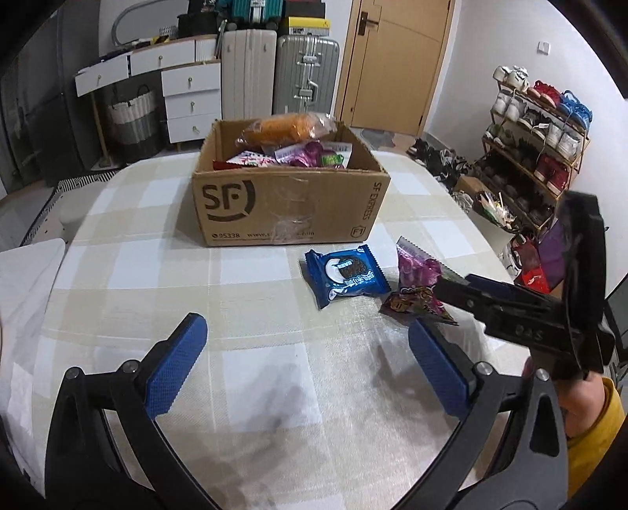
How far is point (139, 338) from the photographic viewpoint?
0.643ft

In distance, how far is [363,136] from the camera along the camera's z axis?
2064 millimetres

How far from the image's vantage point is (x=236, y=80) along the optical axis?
1.14 meters

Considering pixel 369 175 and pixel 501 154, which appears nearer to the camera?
pixel 369 175

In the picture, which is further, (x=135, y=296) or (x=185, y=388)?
(x=135, y=296)

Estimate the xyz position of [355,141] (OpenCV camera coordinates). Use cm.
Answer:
(6.1, -14.3, 29.9)

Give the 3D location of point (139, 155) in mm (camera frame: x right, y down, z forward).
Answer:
(-1229, -659, 1323)

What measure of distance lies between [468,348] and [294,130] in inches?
13.53

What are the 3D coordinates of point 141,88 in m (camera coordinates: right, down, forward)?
(-1.194, -1.119, 1.093)

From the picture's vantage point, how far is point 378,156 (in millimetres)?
526

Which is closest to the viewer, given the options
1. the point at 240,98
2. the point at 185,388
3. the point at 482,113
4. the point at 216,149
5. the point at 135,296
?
the point at 185,388

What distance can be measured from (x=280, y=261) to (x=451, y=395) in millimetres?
245

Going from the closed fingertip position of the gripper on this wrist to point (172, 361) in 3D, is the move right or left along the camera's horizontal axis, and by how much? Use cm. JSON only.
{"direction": "left", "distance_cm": 5.3}

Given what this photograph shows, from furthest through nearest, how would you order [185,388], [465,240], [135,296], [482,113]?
[482,113]
[465,240]
[135,296]
[185,388]

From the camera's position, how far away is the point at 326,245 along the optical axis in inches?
12.32

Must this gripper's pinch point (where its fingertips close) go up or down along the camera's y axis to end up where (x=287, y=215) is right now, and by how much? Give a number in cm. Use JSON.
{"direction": "up", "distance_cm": 7.1}

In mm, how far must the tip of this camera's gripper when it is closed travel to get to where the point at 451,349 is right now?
77

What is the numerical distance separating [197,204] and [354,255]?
18.8cm

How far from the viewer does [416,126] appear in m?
2.38

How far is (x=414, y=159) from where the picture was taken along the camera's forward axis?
180.8 centimetres

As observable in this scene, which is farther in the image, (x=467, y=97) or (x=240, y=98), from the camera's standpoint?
(x=467, y=97)

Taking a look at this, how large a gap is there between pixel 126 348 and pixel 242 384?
0.14 metres

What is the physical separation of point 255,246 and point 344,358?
0.569 ft

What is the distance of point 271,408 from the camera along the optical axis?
0.18m

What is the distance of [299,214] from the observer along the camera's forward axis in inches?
10.72

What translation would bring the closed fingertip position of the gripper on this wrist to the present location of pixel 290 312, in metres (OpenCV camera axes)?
(-0.021, 0.034, 0.116)

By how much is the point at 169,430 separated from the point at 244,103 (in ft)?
5.19
